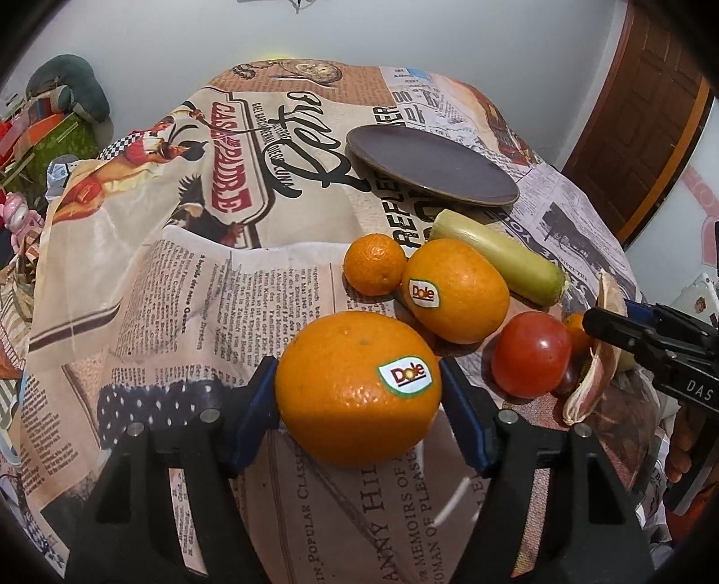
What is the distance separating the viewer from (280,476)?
3.77 inches

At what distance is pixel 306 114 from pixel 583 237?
39.6cm

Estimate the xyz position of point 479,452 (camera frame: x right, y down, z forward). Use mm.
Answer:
(33, 45, 61)

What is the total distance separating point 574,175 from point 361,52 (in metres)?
1.775

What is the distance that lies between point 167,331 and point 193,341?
0.020 meters

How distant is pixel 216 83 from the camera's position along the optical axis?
1.030ft

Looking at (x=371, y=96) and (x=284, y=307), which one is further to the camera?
(x=371, y=96)

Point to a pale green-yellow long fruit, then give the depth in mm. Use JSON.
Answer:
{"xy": [499, 256], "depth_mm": 173}

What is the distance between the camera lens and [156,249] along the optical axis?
0.477 ft

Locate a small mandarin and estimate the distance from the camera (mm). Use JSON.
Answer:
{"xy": [375, 265], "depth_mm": 151}

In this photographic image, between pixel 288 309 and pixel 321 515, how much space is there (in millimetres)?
110

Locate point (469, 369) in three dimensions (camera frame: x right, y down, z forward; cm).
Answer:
(6.2, 4.6, 14.4)

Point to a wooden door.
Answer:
(643, 135)

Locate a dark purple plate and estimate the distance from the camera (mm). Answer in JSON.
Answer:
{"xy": [432, 164], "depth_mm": 277}

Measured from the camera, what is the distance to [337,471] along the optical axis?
0.101 meters

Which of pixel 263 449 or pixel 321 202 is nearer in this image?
pixel 263 449

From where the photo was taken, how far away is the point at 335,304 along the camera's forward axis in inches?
6.32

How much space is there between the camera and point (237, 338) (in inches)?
5.36

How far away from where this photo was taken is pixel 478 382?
0.140 m

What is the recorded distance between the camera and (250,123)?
0.298 metres

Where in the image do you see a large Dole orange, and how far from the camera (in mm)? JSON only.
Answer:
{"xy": [355, 389], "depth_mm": 82}

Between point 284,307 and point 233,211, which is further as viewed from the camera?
point 233,211

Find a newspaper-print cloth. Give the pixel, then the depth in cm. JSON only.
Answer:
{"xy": [225, 292], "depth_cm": 15.1}
